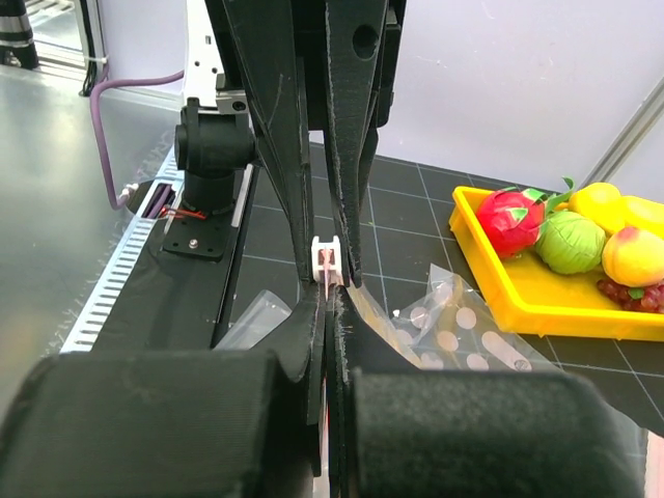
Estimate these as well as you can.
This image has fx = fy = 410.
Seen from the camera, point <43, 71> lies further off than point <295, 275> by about 21.7 centimeters.
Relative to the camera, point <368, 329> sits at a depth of 10.3 centimeters.
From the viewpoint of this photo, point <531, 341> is 50.3 centimeters away.
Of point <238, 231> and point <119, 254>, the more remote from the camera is point <238, 231>.
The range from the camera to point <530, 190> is 57.8 centimeters.
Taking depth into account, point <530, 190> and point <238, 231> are 41.3 centimeters apart.
